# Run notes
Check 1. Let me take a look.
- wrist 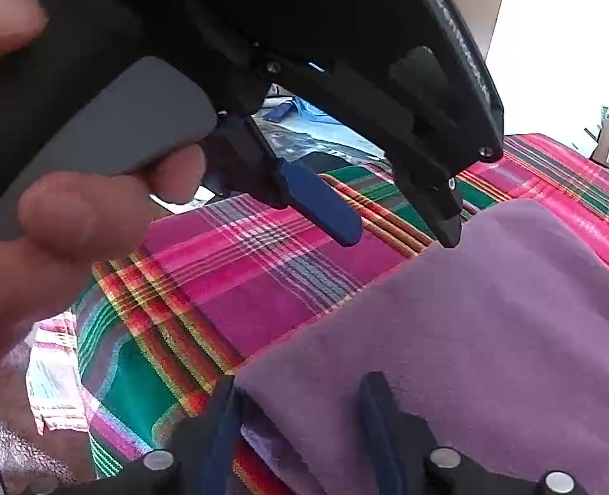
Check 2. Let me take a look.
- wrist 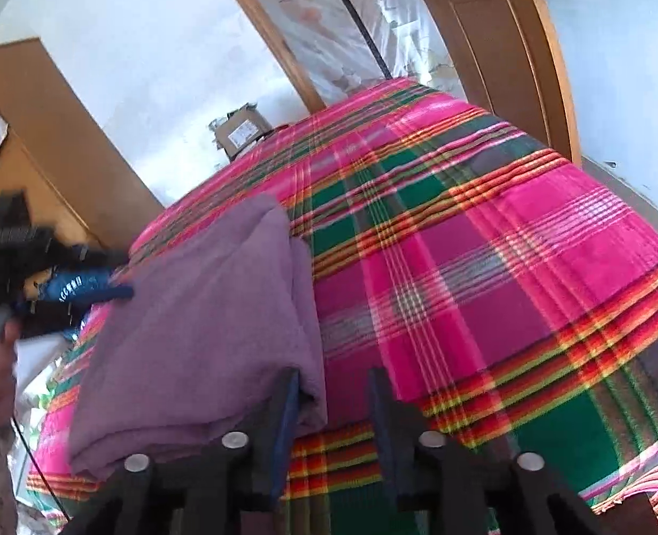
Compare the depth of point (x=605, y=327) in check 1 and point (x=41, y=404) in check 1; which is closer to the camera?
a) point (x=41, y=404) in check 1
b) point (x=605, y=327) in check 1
b
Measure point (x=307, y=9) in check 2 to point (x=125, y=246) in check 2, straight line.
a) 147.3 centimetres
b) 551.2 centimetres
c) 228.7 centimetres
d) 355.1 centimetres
a
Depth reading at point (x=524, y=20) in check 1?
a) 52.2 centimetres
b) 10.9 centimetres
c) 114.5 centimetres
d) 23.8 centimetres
c
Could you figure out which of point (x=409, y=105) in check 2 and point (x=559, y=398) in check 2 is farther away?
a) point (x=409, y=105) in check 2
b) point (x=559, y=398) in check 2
a
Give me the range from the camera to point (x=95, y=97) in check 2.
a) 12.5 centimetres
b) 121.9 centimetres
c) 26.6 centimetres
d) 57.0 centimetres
b
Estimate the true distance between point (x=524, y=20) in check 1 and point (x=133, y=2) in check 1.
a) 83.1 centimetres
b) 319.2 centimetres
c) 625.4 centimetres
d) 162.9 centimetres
d
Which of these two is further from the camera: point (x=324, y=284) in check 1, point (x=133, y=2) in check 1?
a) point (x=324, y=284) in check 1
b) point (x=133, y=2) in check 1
a
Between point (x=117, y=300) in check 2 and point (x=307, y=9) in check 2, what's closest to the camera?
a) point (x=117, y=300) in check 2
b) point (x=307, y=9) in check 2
a
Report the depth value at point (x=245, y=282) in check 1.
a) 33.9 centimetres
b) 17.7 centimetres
b
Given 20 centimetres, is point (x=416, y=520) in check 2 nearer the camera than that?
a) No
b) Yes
b
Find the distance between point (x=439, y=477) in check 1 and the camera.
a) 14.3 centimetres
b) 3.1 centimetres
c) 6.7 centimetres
c
